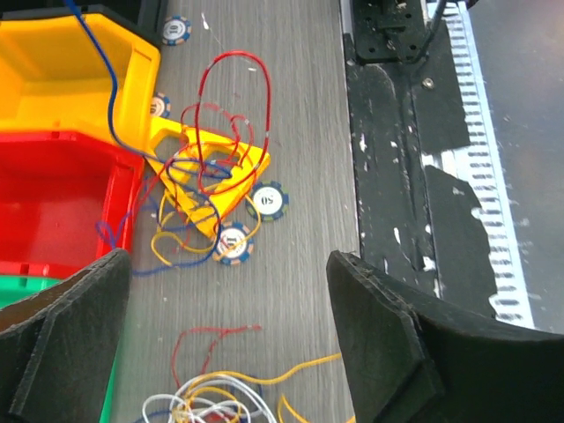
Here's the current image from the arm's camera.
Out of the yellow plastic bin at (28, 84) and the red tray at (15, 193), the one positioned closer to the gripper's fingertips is the red tray.
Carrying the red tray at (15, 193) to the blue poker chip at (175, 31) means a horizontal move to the right in the frame.
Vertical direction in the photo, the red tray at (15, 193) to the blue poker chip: up.
